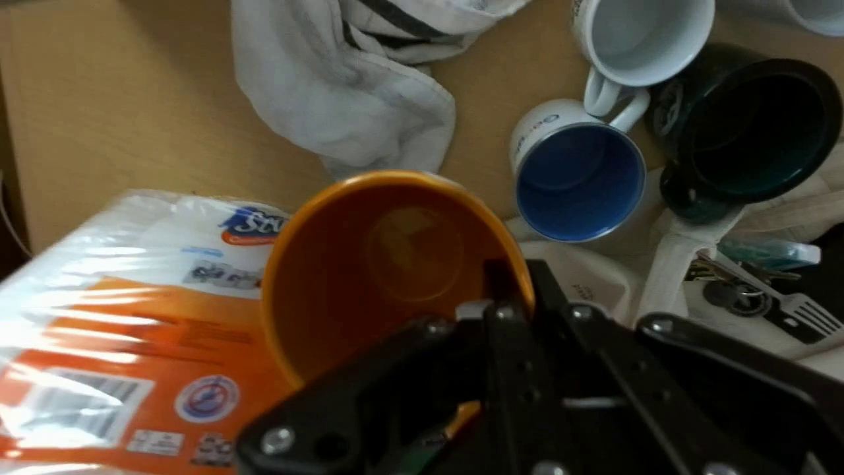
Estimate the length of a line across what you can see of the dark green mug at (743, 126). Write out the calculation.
Actual size ≈ 12.1 cm
Edges: (712, 43), (771, 198)
Size in the image = sqrt((771 - 712)^2 + (198 - 43)^2) = 166 px
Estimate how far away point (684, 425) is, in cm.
7.9
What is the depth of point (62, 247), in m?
0.385
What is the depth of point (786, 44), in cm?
38.1
